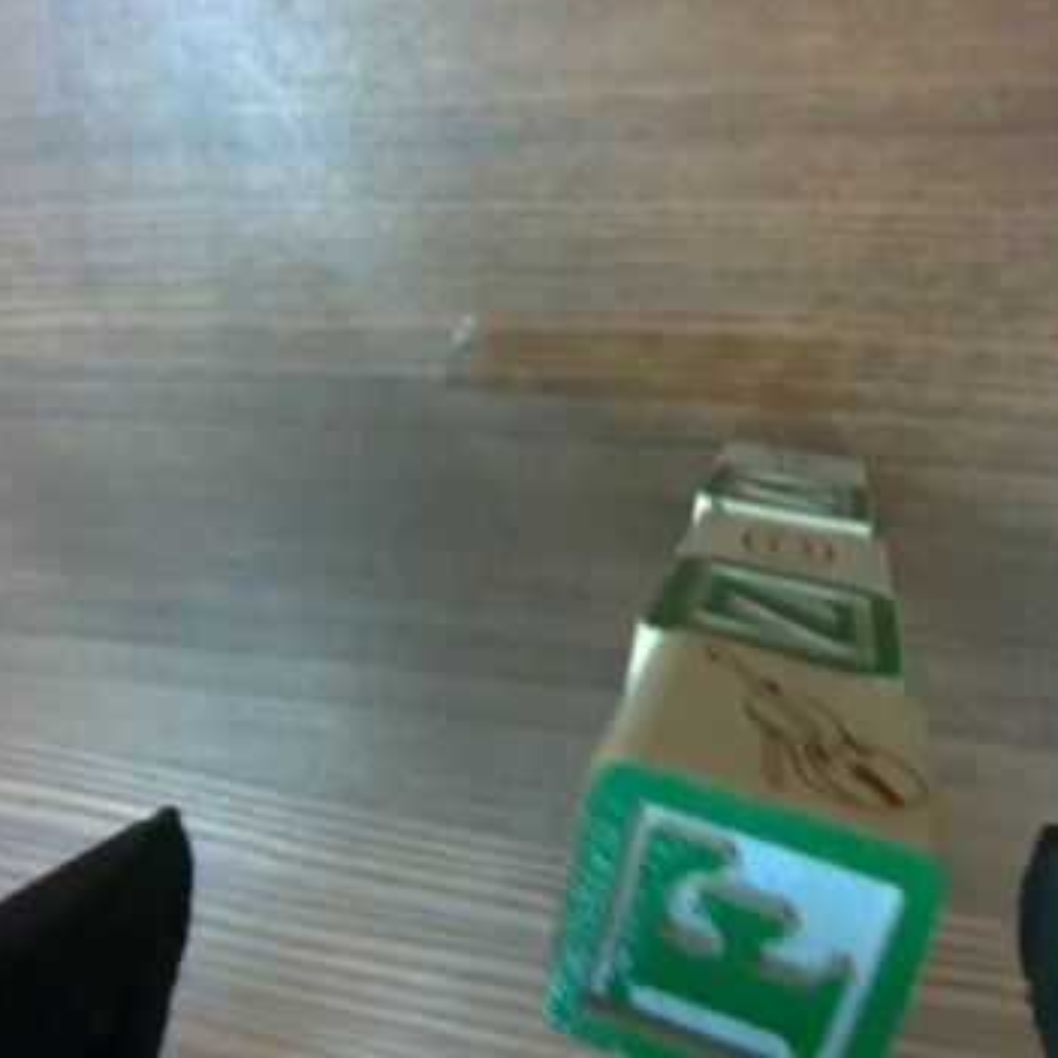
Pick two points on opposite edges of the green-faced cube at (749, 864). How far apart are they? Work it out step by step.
Real size ≈ 3.0 cm
Edge pixels: (582, 823), (936, 911)
Size in the image = √((936 − 582)² + (911 − 823)²) = 365 px
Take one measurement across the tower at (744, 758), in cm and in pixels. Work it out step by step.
Real size ≈ 3.0 cm
Edge pixels: (605, 732), (937, 796)
Size in the image = √((937 − 605)² + (796 − 732)²) = 338 px
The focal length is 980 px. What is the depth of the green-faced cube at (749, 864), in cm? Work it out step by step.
Depth = focal length × real size / size in the image = 980 × 3.0 / 365 = 8.1 cm
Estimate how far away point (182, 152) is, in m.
0.241
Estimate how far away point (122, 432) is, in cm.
26.4
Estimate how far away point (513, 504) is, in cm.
24.3
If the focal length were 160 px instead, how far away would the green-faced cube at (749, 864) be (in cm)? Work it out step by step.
Depth = focal length × real size / size in the image = 160 × 3.0 / 365 = 1.3 cm
